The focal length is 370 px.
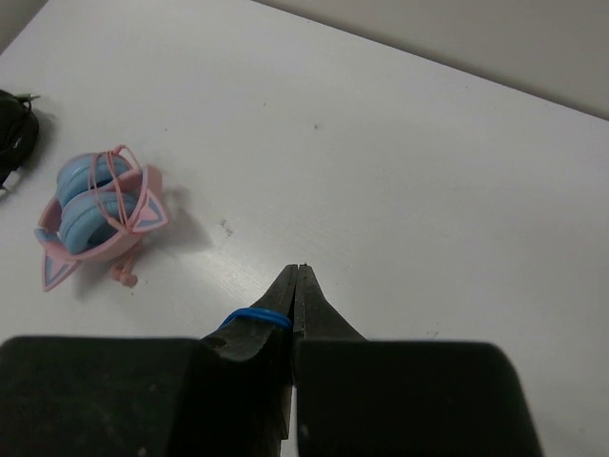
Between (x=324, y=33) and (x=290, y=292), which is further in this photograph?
(x=324, y=33)

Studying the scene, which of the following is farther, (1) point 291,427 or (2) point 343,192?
(2) point 343,192

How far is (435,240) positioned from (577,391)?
0.602 ft

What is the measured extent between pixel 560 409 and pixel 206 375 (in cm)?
40.3

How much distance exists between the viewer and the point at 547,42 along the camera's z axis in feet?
1.193

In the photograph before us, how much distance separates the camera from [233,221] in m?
0.448

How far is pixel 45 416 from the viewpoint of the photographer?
0.030 meters

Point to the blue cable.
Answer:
[258, 314]

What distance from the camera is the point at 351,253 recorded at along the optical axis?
16.12 inches

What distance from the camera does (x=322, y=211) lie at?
0.431m

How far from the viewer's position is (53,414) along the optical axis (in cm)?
3.0

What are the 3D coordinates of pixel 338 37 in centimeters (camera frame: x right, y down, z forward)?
(3.4, -25.4, 50.1)

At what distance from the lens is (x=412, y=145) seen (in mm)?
435

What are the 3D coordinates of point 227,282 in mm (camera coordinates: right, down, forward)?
(-97, 64, 426)

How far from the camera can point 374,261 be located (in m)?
0.402

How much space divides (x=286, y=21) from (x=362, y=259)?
1.183ft

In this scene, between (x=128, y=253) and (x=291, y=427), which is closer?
(x=291, y=427)

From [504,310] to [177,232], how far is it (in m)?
0.374
